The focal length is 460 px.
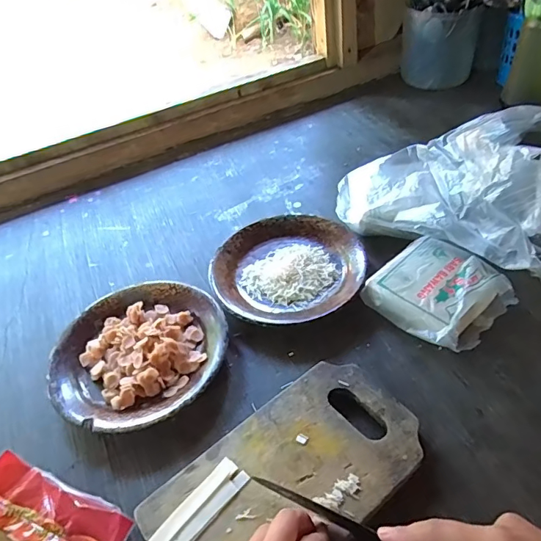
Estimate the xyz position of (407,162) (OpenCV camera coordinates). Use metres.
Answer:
(0.185, -0.146, 0.618)

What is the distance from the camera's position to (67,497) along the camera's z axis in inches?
15.71

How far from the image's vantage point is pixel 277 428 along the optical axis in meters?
0.42

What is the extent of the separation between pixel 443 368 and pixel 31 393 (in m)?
0.43

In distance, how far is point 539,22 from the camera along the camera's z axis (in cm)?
69.4

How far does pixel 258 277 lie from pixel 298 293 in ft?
0.18

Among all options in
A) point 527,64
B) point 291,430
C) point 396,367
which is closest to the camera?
point 291,430

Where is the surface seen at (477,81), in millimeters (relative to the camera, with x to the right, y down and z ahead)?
(408, -373, 893)

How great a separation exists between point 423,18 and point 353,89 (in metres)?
0.18

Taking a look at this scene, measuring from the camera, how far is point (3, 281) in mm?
637

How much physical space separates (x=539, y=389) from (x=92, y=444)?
1.437 feet

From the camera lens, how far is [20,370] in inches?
20.78

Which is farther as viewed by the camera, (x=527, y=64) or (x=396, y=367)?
(x=527, y=64)

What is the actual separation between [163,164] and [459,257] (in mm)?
534

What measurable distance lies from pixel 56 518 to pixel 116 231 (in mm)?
398

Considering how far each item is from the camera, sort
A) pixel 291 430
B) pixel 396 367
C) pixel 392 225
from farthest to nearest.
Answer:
pixel 392 225 → pixel 396 367 → pixel 291 430

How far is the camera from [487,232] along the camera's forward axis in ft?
1.65

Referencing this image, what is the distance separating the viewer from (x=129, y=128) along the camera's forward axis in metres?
0.79

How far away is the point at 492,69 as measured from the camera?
88.5 cm

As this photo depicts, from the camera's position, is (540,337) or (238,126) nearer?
(540,337)

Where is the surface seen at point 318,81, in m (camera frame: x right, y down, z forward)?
(0.094, -0.371, 0.900)

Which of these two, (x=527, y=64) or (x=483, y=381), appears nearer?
(x=483, y=381)

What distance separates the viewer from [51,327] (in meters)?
0.57
